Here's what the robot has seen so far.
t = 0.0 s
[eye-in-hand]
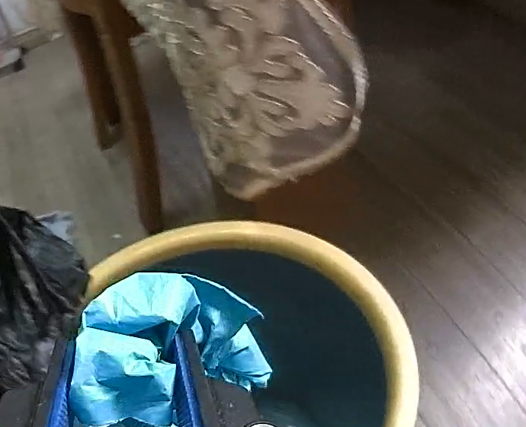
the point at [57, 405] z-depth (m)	0.085
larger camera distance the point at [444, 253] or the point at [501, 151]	point at [501, 151]
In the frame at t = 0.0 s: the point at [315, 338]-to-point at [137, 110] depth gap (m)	0.219
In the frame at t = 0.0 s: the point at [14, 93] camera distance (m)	1.252
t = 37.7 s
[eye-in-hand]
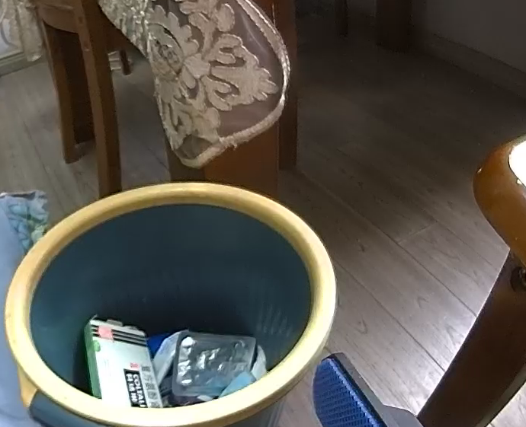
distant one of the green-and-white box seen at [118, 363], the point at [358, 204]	point at [358, 204]
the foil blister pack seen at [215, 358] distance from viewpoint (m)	0.491
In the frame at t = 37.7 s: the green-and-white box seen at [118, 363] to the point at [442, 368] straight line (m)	0.443
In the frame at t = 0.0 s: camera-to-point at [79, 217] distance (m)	0.803
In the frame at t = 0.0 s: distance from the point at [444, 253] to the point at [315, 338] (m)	0.375
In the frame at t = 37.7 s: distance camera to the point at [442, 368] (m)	0.607
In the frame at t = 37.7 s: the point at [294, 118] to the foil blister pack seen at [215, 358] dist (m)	0.570
